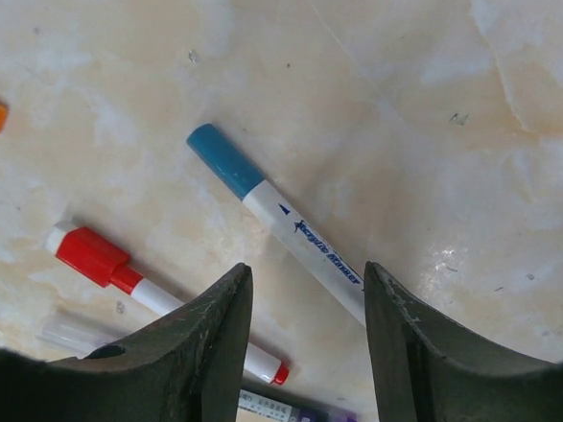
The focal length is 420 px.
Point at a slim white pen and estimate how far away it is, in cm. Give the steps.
Pixel: (233, 168)
Edges: (272, 234), (295, 211)
Apparent span = √((295 − 272)² + (234 − 211)²) = 33 px
Actual span ≈ 1.3 cm
Distance from the camera = focal length × actual span ÷ apparent span = 420 × 1.3 ÷ 33 = 16.5 cm
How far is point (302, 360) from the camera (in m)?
0.174
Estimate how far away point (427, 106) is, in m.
0.150
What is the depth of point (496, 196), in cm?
15.3
